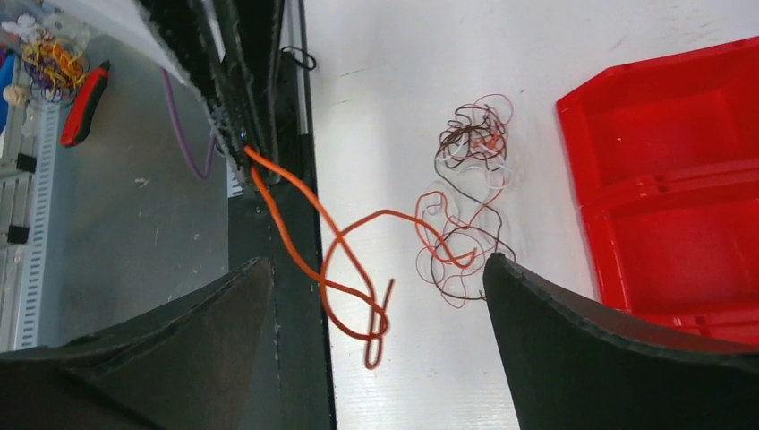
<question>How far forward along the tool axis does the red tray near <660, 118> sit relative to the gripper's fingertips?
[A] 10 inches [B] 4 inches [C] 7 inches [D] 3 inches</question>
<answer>[A]</answer>
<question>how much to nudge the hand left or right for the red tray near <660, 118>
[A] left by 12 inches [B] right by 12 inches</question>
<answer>[B]</answer>
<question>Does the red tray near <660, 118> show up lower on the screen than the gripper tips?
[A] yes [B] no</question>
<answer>[B]</answer>
